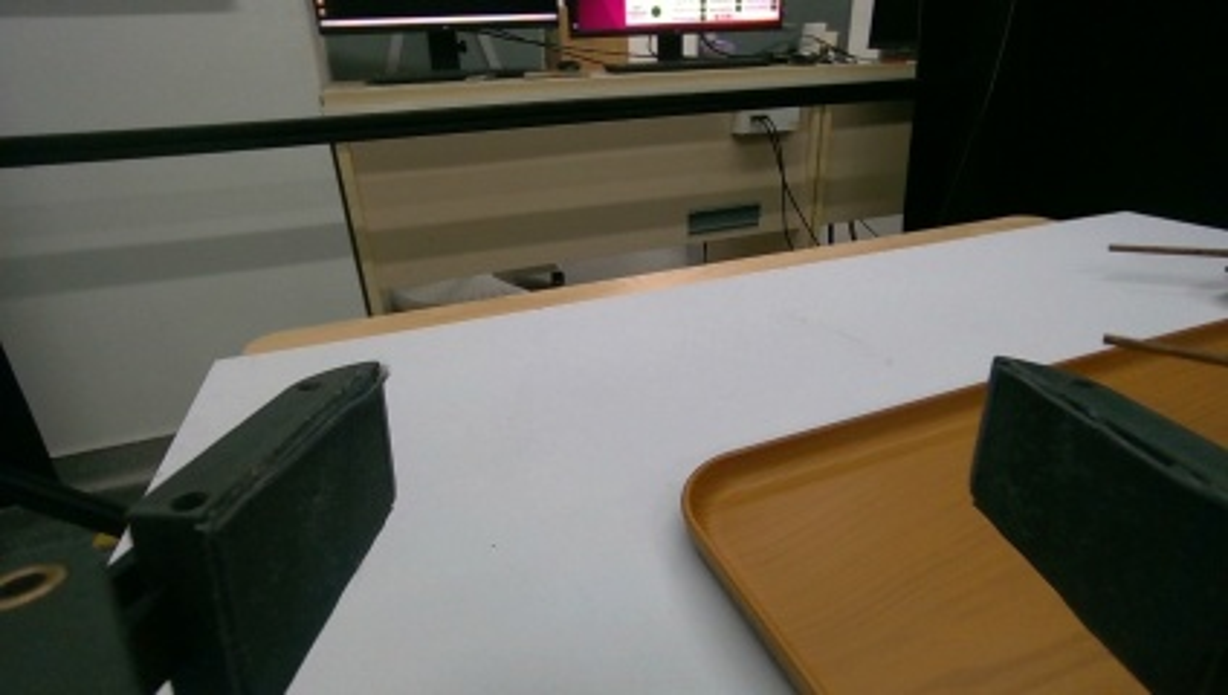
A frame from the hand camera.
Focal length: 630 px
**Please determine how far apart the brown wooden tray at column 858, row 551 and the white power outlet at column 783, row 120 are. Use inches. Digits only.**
58.8

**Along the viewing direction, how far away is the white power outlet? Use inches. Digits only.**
60.3

